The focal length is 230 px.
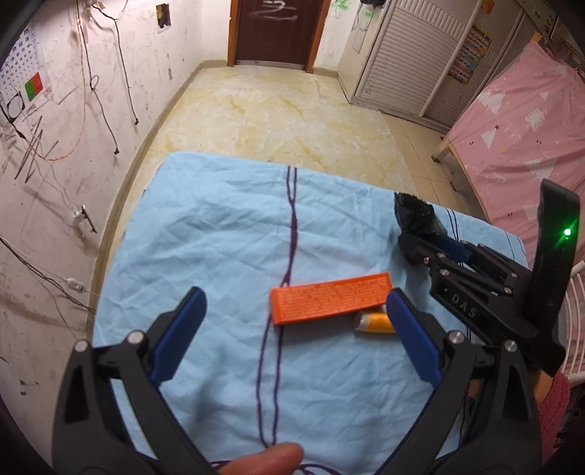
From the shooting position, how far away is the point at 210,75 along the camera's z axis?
5.530 feet

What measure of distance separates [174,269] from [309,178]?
0.493ft

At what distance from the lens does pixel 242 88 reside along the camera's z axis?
1.608 m

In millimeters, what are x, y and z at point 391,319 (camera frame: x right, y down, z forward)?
(49, 45, 102)

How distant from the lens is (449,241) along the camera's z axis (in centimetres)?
17.1

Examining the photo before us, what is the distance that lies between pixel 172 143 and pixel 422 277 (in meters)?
1.478

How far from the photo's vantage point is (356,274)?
18.2cm

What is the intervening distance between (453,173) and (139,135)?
235.9 centimetres

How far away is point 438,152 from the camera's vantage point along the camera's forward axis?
154.6 centimetres

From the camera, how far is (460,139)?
128.1 centimetres

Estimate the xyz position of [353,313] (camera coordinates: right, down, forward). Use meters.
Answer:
(0.045, 0.065, 0.165)

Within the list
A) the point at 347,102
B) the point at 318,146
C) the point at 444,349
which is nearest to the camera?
the point at 444,349

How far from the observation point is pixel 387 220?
214 millimetres

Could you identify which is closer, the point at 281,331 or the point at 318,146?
the point at 281,331

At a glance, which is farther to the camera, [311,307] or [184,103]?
[184,103]

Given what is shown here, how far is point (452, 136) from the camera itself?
1.353m

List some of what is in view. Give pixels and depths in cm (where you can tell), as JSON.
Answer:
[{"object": "blue cloth", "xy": [219, 219], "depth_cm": 17.9}, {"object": "small orange tube", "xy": [376, 323], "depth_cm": 14.9}, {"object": "pink-covered bed", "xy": [519, 128]}, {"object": "orange box", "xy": [329, 299], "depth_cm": 14.5}]

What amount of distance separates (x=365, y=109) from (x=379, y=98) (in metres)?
0.185
